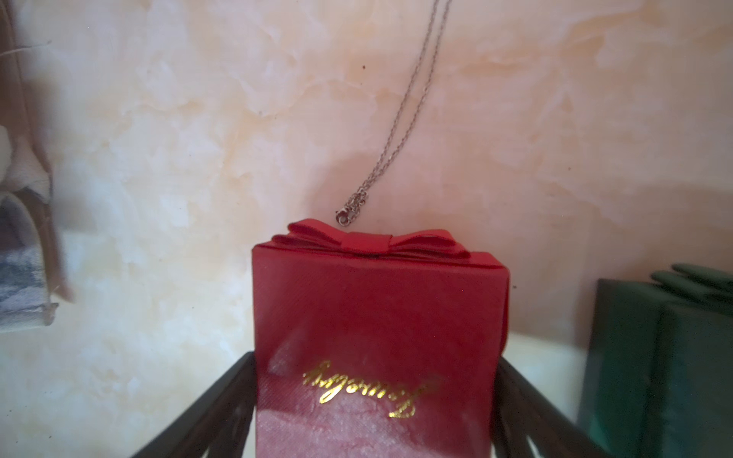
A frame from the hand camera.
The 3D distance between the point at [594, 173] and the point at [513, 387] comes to 8.2 cm.
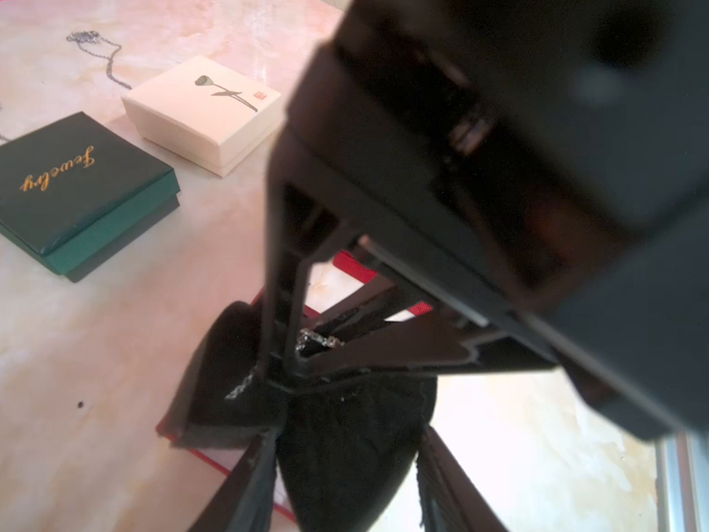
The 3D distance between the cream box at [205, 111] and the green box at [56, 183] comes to 10.8 cm.
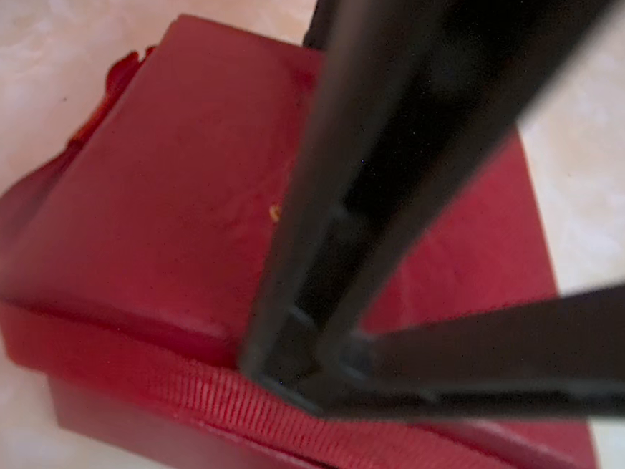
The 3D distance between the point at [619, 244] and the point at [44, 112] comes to 20.5 cm.
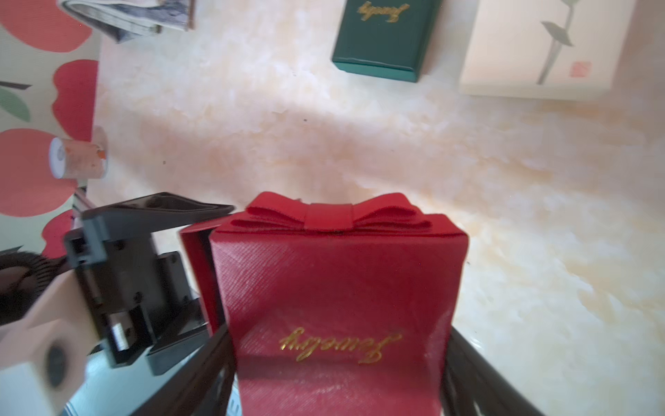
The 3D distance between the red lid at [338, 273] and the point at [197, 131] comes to 38.1 cm.
